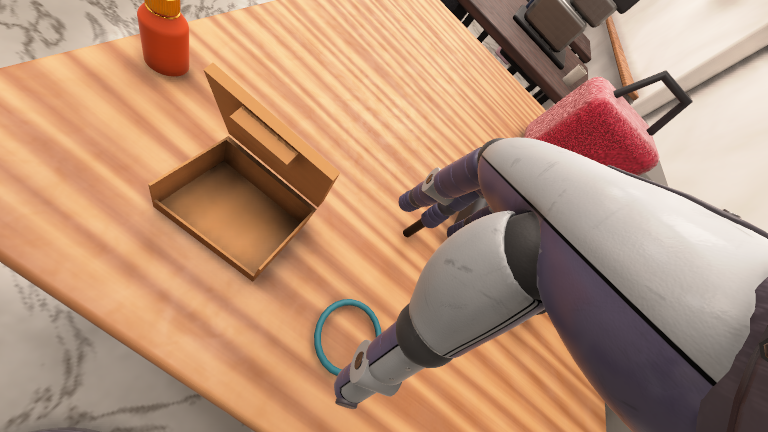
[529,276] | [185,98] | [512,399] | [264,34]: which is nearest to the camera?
[529,276]

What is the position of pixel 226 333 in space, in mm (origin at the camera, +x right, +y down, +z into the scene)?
(-197, 147, 362)

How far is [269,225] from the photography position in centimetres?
44.0

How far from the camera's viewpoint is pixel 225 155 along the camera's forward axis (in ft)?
1.425

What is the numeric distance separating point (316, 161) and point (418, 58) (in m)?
0.786

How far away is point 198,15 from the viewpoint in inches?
58.45

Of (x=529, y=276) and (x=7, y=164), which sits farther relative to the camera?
(x=7, y=164)

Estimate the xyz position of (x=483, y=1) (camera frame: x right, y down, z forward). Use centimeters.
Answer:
(53.7, -115.9, 156.5)

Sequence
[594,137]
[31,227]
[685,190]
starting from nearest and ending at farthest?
[31,227] < [594,137] < [685,190]

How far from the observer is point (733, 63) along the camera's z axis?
1.400 m

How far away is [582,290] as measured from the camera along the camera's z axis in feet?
0.184

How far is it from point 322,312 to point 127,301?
0.753 ft

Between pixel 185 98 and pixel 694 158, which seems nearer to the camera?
pixel 185 98

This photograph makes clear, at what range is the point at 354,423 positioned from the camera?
0.392 meters

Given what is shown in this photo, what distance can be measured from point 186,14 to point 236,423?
1.819 m

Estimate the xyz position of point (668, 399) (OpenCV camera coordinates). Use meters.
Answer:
(0.043, 0.028, 0.044)

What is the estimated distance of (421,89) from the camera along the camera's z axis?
850 millimetres

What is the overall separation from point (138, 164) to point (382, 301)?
406 millimetres

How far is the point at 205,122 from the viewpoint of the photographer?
46.6 cm

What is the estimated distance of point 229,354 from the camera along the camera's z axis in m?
0.355

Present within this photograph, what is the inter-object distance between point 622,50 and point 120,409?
350.1cm

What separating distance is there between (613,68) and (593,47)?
985 millimetres

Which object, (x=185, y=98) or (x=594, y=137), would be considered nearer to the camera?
(x=185, y=98)
